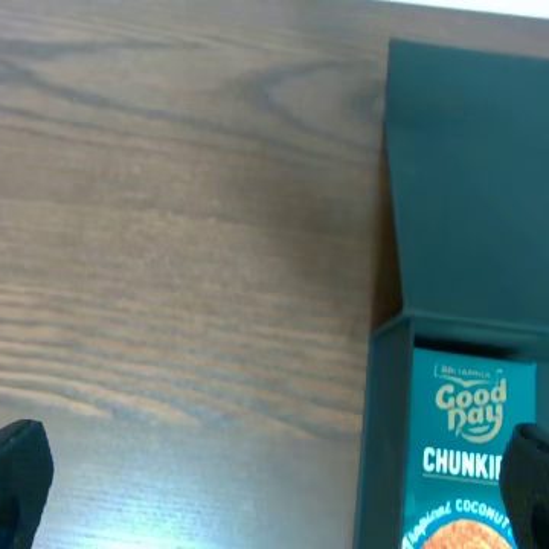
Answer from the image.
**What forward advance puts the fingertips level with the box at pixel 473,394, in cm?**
15.7 centimetres ahead.

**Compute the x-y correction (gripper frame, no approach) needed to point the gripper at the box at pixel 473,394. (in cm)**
Go 11.7 centimetres to the right and 11.6 centimetres down.

